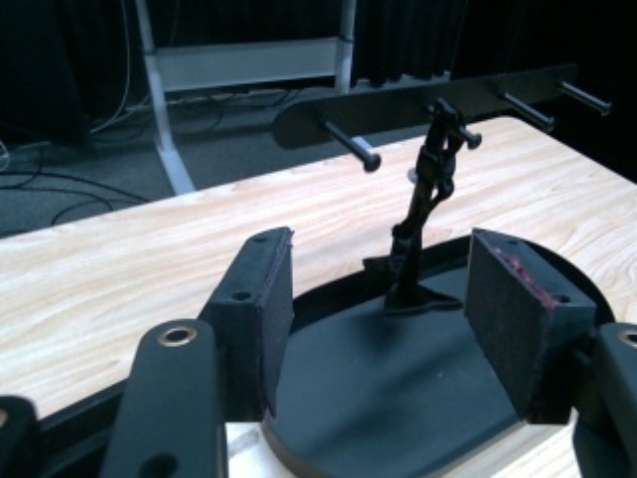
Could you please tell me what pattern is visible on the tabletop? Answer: Light wood grain
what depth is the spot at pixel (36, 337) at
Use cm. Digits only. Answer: 32.7
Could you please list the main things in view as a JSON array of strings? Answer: ["robot gripper", "black stand with pegs", "wooden table", "metal frame", "cables", "dark curtain"]
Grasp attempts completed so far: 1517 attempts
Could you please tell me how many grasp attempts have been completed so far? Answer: So far, 1517 grasp attempts have been completed.
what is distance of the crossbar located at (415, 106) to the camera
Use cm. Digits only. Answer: 23.2
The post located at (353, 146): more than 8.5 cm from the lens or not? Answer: yes
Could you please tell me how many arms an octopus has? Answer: An octopus has eight arms.
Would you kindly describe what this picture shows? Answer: A dark two-fingered gripper reaches towards a black stand with a pegged bar and a tray-like base on a light wooden table, with a metal frame and cables in the background.
